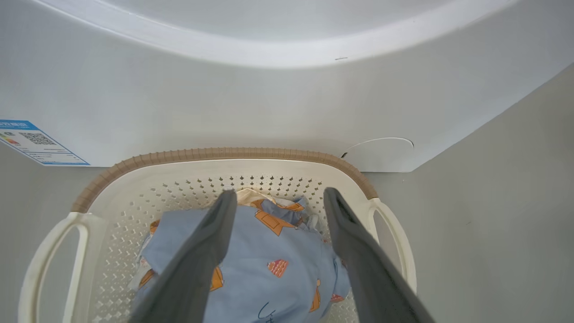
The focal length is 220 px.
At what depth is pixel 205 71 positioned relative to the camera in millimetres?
173

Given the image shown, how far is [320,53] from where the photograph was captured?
0.175m

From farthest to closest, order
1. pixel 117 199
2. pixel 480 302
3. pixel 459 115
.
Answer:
1. pixel 480 302
2. pixel 459 115
3. pixel 117 199

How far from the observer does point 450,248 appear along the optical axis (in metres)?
0.366

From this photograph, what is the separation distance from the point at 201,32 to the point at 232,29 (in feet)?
0.075

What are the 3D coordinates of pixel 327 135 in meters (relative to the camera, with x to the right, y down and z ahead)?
(0.050, -0.027, 0.272)

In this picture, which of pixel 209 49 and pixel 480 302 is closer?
pixel 209 49

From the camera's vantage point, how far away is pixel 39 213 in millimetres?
285

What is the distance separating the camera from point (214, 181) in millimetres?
262

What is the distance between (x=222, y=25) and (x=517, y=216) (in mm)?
615

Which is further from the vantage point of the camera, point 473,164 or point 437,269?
point 473,164

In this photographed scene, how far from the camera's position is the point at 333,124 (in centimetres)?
25.0

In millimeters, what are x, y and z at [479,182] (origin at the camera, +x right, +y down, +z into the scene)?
(398, 52, 445)

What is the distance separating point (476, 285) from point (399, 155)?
250 mm

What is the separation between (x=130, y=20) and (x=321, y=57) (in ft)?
0.447

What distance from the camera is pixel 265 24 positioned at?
0.157 metres

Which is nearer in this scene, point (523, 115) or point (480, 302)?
point (480, 302)

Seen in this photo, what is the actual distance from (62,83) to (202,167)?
0.132m

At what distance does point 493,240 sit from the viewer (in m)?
0.388

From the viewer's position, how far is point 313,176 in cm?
26.9

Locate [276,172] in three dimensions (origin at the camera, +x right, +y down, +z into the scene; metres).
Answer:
(-0.012, 0.019, 0.264)

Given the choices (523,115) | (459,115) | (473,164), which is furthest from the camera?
(523,115)

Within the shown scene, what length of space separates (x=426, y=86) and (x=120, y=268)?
0.347 metres
